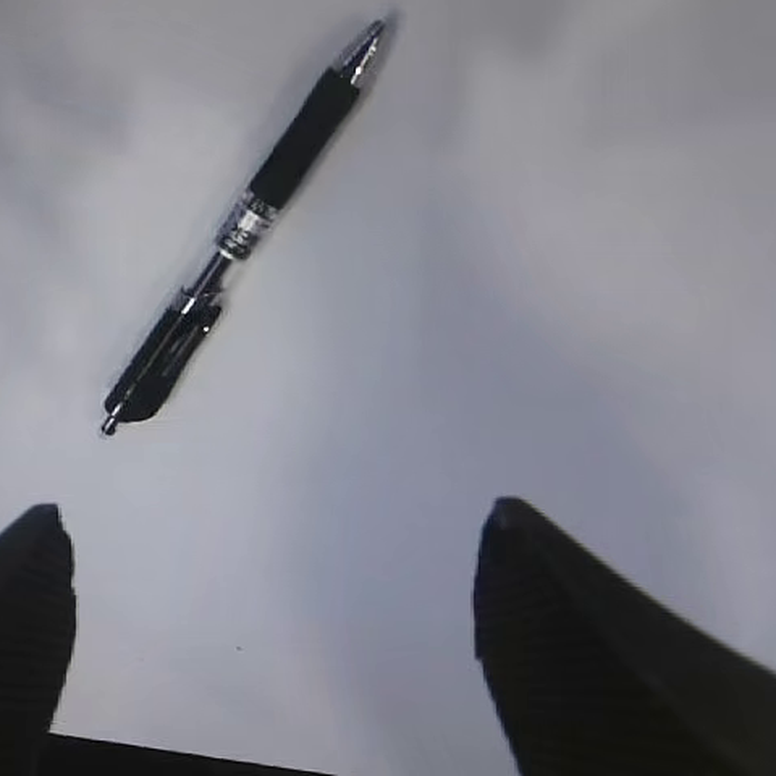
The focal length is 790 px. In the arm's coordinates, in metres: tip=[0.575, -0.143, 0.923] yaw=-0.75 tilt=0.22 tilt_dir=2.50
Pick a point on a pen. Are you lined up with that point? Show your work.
Pen: at (152, 372)
Spot straight below the gripper: (354, 264)
Gap right in the picture ≈ -0.058 m
Gap up in the picture ≈ -0.035 m
Picture right, in the arm's axes = (cos(yaw), sin(yaw)) = (cos(-0.75), sin(-0.75)) = (0.732, -0.682)
Picture up, in the arm's axes = (-sin(yaw), cos(yaw)) = (0.682, 0.732)
Move = gap right · picture right + gap up · picture up = -0.058 · (0.732, -0.682) + (-0.035) · (0.682, 0.732) = (-0.066, 0.014) m
New position = tip + move = (0.575, -0.143) + (-0.066, 0.014) = (0.509, -0.129) m
Distance to move = √((-0.066)² + 0.014²) = 0.067 m
Lined up (within 0.02 m)? 0.067 ≥ 0.02, so no
